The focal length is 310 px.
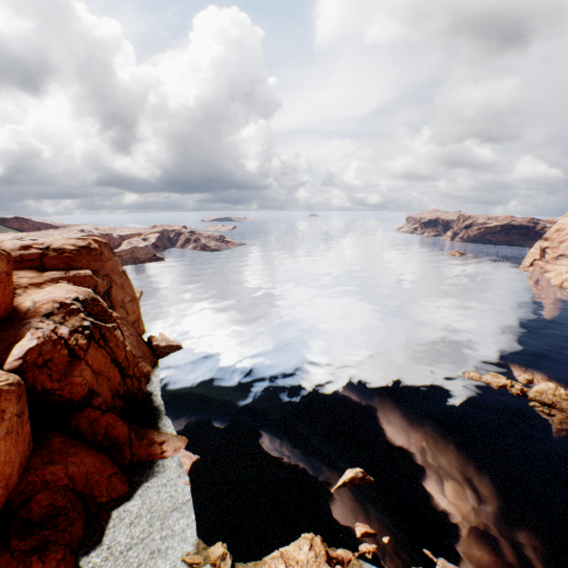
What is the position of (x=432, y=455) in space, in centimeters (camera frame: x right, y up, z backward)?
(1565, -1820, -3275)

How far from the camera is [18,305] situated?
32685 millimetres

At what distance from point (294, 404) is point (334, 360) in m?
13.1

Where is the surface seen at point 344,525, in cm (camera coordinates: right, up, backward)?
(503, -2022, -2570)

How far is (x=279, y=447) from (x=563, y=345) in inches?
2225

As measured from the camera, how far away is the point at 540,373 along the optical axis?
157 ft

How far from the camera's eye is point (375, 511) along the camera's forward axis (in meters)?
26.9

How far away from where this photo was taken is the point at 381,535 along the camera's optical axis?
25.0 meters

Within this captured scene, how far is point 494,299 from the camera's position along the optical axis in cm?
8104

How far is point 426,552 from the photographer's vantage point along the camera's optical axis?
940 inches

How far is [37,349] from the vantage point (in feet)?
86.9

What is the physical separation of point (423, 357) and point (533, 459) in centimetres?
2094

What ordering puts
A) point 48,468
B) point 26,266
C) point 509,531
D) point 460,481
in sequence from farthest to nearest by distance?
point 26,266, point 460,481, point 509,531, point 48,468

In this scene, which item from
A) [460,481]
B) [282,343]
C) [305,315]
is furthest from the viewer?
[305,315]

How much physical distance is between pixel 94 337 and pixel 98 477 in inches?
536

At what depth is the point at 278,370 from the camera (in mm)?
48129

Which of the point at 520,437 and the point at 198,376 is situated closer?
the point at 520,437

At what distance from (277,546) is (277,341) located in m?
34.8

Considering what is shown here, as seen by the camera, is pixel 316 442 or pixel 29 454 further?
pixel 316 442

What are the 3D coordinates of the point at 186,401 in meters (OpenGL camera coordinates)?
(-13.10, -15.84, -40.81)

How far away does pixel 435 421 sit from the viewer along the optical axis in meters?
37.7

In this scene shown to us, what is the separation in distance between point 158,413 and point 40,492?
53.0ft

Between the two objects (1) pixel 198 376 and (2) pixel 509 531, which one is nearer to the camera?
(2) pixel 509 531
